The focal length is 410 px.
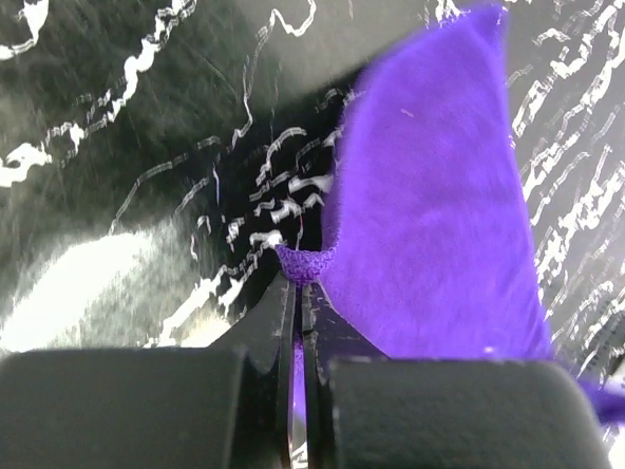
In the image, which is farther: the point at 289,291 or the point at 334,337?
the point at 289,291

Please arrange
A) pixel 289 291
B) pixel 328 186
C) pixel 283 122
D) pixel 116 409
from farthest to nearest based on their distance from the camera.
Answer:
pixel 328 186 → pixel 283 122 → pixel 289 291 → pixel 116 409

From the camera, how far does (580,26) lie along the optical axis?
0.345 meters

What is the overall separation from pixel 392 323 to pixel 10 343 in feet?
0.793

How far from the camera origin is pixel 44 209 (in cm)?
17.4

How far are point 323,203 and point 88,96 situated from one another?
0.448 ft

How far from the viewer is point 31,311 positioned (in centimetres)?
18.3

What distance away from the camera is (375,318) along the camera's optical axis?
306 mm

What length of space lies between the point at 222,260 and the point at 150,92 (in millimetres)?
93

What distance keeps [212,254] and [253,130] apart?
7.0 cm

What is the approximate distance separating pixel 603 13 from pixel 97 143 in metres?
0.419

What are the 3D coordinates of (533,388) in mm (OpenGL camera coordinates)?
(18, -12, -33)

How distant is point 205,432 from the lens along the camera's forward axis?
0.103ft

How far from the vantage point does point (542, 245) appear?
16.31 inches

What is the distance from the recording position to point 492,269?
14.67 inches

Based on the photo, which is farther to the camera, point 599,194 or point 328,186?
point 599,194

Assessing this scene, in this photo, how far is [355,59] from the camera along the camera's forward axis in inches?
9.30

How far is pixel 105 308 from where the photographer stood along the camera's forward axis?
0.657ft

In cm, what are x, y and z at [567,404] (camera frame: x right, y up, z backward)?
(2.0, -1.3, -3.3)

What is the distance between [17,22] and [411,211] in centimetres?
24.0

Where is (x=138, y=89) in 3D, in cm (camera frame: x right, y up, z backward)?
(-7.7, 6.5, -18.0)

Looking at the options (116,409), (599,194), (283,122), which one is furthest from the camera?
(599,194)

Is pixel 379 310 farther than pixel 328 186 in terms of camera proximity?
Yes
